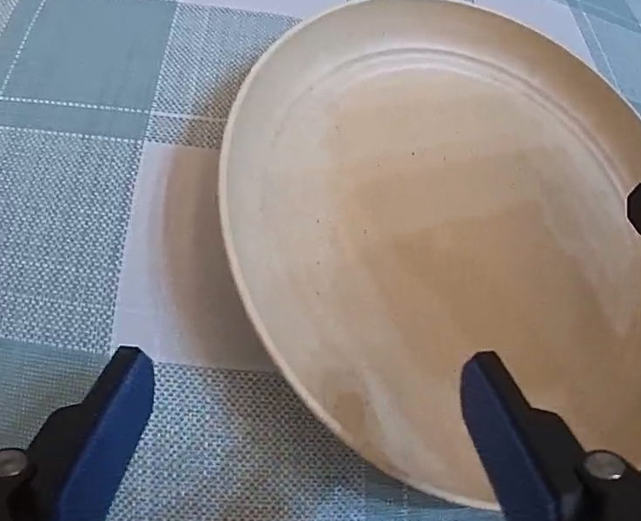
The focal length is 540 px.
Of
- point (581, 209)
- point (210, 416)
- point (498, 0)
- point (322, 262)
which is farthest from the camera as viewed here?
point (498, 0)

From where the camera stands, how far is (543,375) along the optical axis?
0.206 meters

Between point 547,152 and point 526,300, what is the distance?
0.087 m

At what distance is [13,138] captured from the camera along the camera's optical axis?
18.9 centimetres

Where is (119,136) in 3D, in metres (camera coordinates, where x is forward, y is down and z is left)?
(0.202, -0.050, 0.083)

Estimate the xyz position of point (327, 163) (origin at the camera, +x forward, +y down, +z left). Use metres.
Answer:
(0.220, -0.041, -0.003)

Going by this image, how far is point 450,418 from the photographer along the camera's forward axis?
0.189 metres

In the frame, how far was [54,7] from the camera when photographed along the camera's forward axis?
221 millimetres

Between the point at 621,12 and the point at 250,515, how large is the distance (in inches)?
18.11

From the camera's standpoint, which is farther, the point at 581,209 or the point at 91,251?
the point at 581,209

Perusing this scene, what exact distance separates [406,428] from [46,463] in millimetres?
136

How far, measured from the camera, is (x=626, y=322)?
8.93 inches

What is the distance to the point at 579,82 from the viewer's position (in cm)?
25.7

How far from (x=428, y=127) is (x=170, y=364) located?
0.516 ft

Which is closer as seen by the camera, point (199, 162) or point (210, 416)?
point (210, 416)

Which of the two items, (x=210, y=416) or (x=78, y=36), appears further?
(x=78, y=36)

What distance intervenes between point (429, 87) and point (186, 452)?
20.0 centimetres

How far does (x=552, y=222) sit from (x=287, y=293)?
137 mm

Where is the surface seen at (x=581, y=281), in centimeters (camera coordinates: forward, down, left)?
(23.0, 1.2, -12.4)

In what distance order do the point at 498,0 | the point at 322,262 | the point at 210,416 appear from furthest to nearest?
1. the point at 498,0
2. the point at 322,262
3. the point at 210,416

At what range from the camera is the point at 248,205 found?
18.8 centimetres

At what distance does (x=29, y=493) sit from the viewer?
67 millimetres

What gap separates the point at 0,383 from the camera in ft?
0.504
